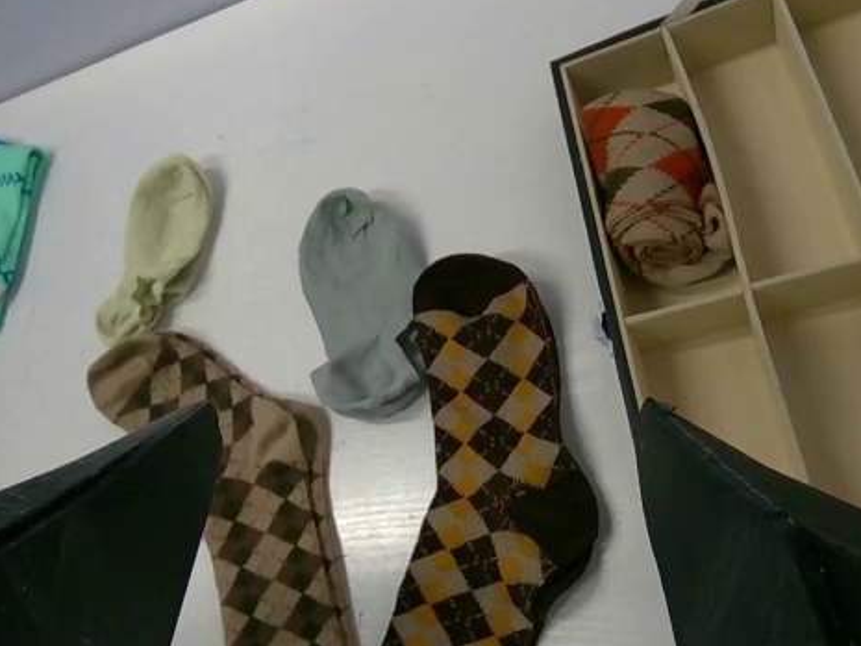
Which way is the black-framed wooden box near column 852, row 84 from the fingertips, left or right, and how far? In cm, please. 22.1 centimeters to the right.
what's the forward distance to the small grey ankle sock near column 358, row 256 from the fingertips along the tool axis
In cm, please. 26.6 centimeters.
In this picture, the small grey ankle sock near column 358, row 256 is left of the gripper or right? Left.
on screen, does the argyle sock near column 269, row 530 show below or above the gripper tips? Below.
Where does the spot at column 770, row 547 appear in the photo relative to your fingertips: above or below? Below.
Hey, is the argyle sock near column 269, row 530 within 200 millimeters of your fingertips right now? No.
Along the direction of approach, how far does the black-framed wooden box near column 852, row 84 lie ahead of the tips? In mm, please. 274 millimeters.
